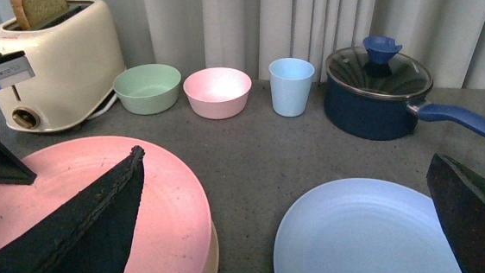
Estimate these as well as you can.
Tell me, which is closer to the gripper's fingertips: the long handle seen at (x=428, y=111) or the light blue plate seen at (x=356, y=233)?
the light blue plate
Should the pink plate seen at (x=171, y=244) go left or right, in this view, to end up in line with the gripper?
right
Would the fingertips stop short of the pink plate seen at (x=171, y=244) with the gripper advancing 27 cm? Reply YES or NO.
NO
If you start at the pink plate seen at (x=171, y=244) and move toward the long handle seen at (x=428, y=111) in the picture, do you go down or up?
up
